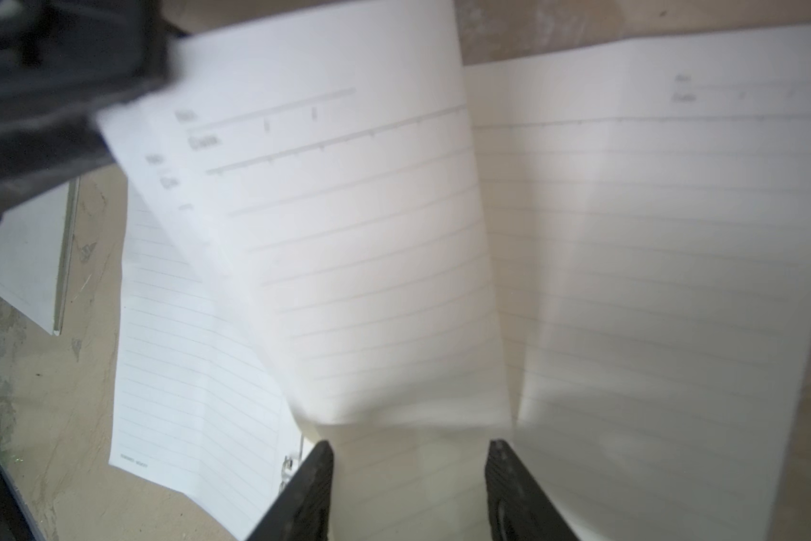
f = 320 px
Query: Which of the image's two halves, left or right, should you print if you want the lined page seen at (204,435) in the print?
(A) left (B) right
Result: A
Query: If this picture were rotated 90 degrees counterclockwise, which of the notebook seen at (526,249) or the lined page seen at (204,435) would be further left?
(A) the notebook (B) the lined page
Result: A
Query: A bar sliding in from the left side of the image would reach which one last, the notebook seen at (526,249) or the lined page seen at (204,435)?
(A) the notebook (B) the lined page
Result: A
